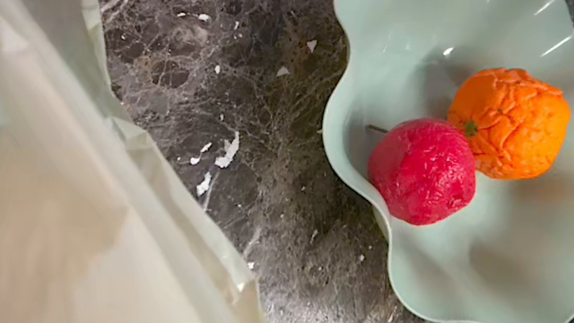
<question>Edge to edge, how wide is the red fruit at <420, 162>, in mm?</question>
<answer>53 mm</answer>
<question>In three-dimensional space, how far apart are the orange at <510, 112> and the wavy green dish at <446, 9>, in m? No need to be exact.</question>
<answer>0.08 m</answer>
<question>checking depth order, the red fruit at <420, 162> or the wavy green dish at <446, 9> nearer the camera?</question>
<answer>the red fruit</answer>
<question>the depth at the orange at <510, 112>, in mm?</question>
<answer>312 mm</answer>
